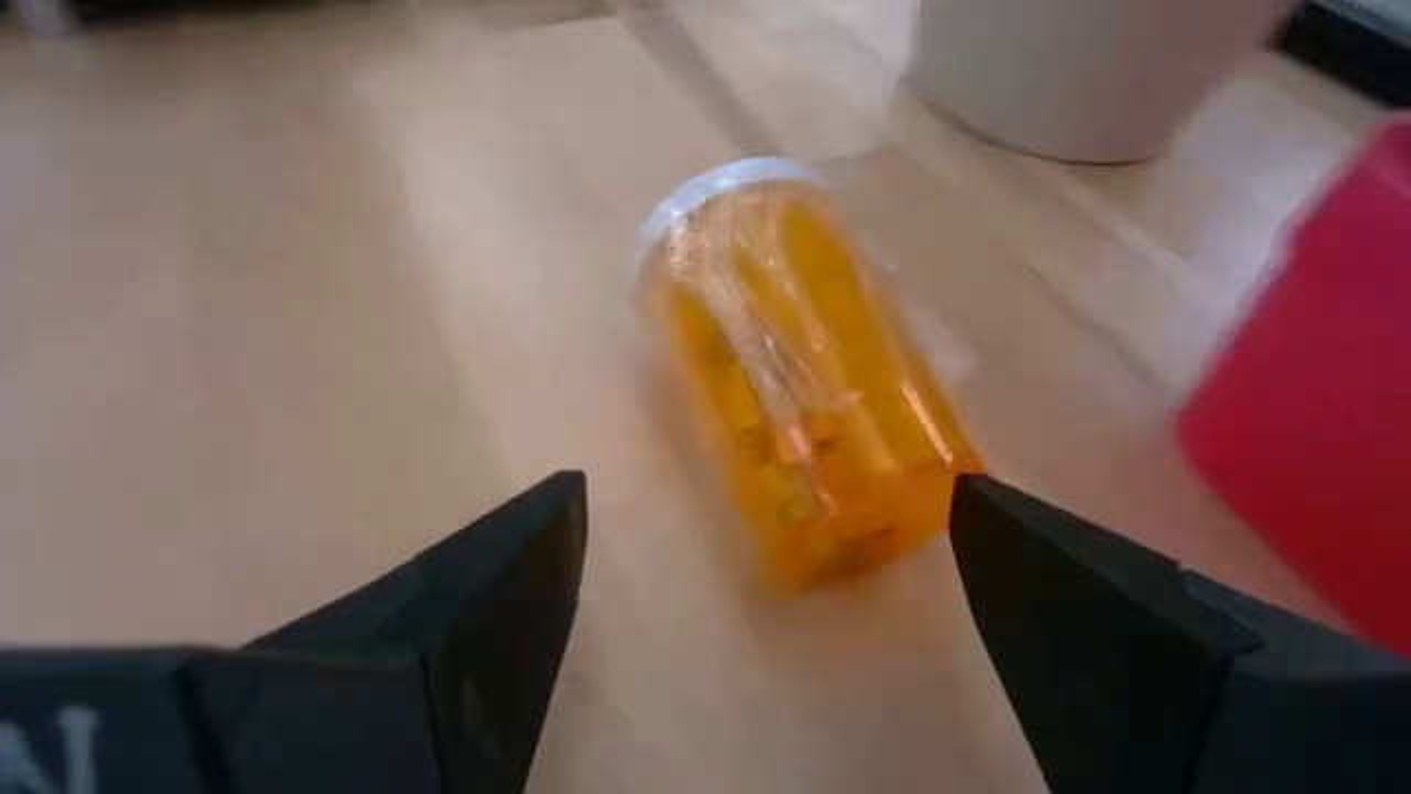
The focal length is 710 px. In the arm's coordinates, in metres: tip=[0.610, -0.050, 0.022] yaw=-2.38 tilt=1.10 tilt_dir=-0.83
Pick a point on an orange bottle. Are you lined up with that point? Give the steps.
Orange bottle: pixel (805, 380)
Spot straight below the gripper: (754, 599)
Error right in the image ≈ 0.007 m
Error up in the image ≈ 0.023 m
Image right, in the arm's axes = (cos(yaw), sin(yaw)) = (cos(-2.38), sin(-2.38)) = (-0.724, -0.690)
Image up, in the arm's axes = (-sin(yaw), cos(yaw)) = (0.690, -0.724)
Move = error right × image right + error up × image up = 0.007 × (-0.724, -0.690) + 0.023 × (0.690, -0.724) = (0.011, -0.021) m
Goal = tip + move = (0.610, -0.050) + (0.011, -0.021) = (0.621, -0.071) m
Length of the move = √(0.011² + (-0.021)²) = 0.024 m
Lined up (within 0.02 m)? 0.024 ≥ 0.02, so no
